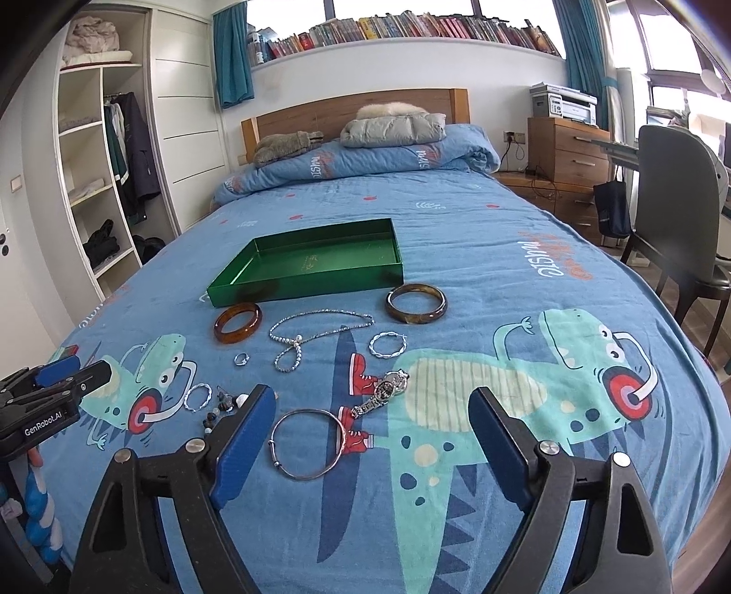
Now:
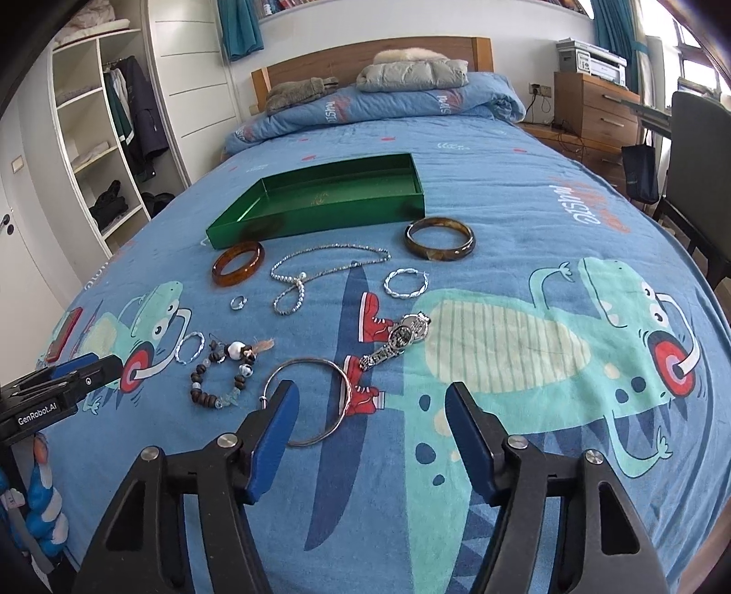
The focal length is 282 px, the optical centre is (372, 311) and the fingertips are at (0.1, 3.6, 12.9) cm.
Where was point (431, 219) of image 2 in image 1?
[409, 285]
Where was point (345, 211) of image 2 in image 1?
[333, 278]
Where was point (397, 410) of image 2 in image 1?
[384, 448]
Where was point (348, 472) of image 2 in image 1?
[347, 499]
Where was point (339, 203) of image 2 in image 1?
[327, 271]
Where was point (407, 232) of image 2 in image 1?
[388, 298]
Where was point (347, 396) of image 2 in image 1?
[342, 439]
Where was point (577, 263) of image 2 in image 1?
[537, 317]
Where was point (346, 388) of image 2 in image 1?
[341, 433]
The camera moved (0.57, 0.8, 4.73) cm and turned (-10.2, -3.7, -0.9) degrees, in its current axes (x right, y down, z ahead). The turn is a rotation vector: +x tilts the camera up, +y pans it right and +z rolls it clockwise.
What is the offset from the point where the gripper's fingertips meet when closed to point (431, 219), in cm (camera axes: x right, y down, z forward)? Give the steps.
Same point in image 1: (409, 285)
Lens distortion: too large to triangulate
Depth by eye ≈ 30.5 cm
Right of the camera ≈ 6.8 cm
Down from the camera ≈ -10.6 cm
From the fingertips = (right, down, depth) - fingertips = (6.8, -10.6, 30.5) - (0.1, 3.6, 12.9) = (6.7, -14.2, 17.6) cm
Between the fingers? no
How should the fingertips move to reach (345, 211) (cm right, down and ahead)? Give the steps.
Same point in image 1: (333, 278)
Lens distortion: too large to triangulate
Depth by eye ≈ 31.7 cm
Right of the camera ≈ -3.1 cm
Down from the camera ≈ -11.8 cm
From the fingertips = (right, down, depth) - fingertips = (-3.1, -11.8, 31.7) - (0.1, 3.6, 12.9) = (-3.2, -15.4, 18.8) cm
Between the fingers? no
